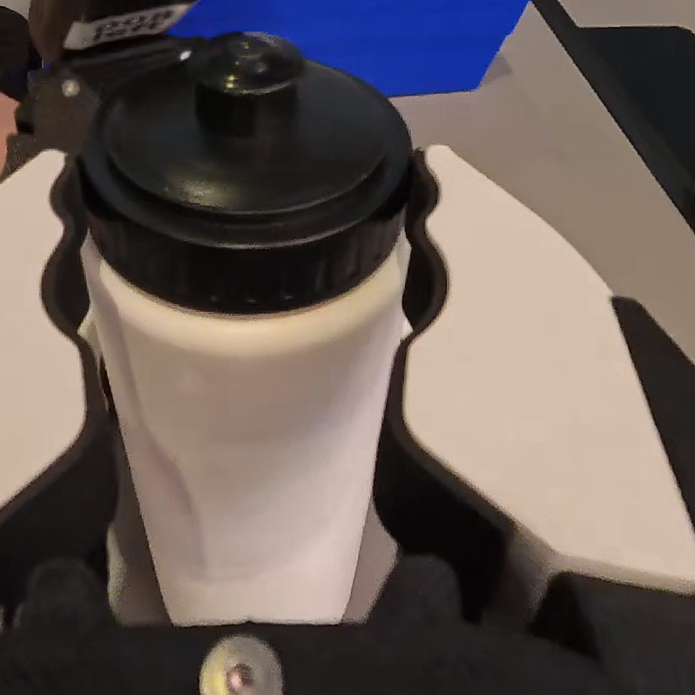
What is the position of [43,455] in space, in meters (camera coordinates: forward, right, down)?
(0.071, -0.031, 0.010)

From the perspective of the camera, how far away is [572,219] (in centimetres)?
42.6

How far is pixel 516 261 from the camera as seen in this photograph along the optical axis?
4.01 inches

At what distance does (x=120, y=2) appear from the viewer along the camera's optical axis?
15.7 centimetres

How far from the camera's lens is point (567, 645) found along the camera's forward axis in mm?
70

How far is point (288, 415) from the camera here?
0.484 ft

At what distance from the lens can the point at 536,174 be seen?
44.1 centimetres

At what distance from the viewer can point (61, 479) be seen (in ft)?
0.232

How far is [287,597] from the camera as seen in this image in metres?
0.215

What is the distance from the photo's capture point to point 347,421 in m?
0.161
